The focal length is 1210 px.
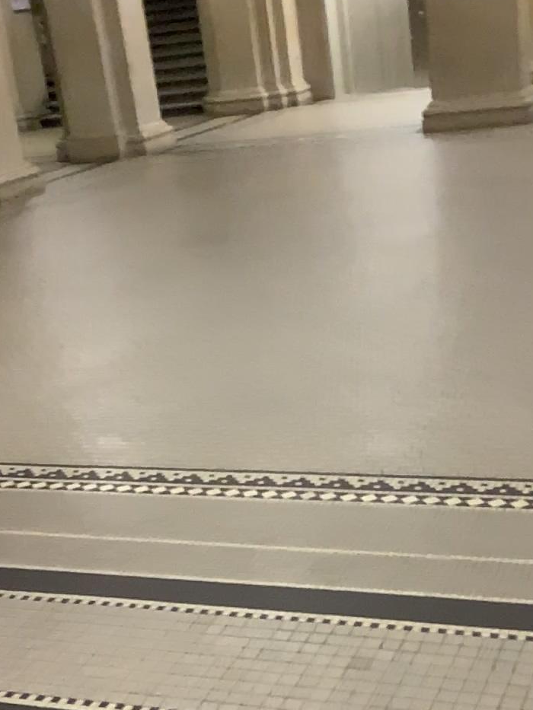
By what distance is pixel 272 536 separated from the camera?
330cm

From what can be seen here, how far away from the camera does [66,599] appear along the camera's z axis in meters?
3.10

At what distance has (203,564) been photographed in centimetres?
318

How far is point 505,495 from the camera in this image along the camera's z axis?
3.34 meters

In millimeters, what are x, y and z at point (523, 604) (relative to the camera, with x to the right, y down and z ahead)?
(594, 576, 2733)

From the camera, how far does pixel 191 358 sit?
16.2 feet

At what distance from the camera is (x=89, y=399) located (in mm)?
4612

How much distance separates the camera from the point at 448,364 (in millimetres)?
4509

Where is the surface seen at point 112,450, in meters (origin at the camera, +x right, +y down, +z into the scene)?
(-0.52, 0.33, 4.11)

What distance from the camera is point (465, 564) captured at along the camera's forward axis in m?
2.97

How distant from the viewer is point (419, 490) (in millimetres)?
3455
